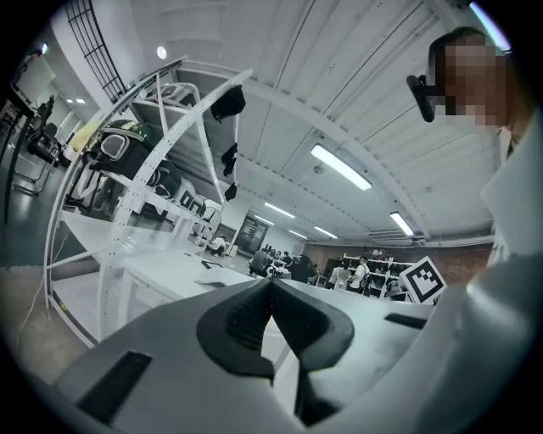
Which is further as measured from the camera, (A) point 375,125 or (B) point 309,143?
(B) point 309,143

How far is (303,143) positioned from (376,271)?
165.21 inches

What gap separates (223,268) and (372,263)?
180.37 inches

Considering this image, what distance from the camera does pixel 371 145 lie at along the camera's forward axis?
1.461 metres

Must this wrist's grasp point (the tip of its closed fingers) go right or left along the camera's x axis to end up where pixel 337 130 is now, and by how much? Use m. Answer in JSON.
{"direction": "right", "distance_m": 0.927}

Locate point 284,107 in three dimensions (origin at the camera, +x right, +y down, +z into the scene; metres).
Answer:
(0.193, -1.418, 1.348)

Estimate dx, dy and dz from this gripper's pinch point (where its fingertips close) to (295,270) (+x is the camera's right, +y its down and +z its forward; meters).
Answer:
(0.380, 0.756, 1.698)

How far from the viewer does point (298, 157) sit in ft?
7.844

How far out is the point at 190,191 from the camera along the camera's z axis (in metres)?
1.078

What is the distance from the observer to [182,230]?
79.12 inches

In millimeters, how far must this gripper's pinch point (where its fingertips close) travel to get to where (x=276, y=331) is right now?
445

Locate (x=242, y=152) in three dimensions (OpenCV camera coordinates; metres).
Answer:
(-0.670, -1.586, 2.898)

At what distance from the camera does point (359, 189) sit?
2.431m

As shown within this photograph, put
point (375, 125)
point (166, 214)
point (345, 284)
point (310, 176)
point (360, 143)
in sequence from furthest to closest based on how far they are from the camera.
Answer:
point (166, 214)
point (345, 284)
point (310, 176)
point (360, 143)
point (375, 125)

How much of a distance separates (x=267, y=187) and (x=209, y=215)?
2.038m

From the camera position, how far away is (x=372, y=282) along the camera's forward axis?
2.976 m

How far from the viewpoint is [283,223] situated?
4969 millimetres

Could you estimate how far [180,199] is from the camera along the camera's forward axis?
0.967 meters

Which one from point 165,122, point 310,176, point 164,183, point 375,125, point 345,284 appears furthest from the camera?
point 345,284

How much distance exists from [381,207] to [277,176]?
275.6cm

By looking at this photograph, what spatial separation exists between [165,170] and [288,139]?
2049mm

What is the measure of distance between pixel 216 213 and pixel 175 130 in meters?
2.747

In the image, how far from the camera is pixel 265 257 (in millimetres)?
3860

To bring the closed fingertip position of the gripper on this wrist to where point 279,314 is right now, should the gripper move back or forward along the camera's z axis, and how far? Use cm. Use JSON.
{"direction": "back", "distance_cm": 2.0}

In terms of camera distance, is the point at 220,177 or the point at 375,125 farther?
the point at 220,177

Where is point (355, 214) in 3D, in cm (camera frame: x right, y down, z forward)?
(253.7, -8.3, 339.5)

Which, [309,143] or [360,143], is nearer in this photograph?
[360,143]
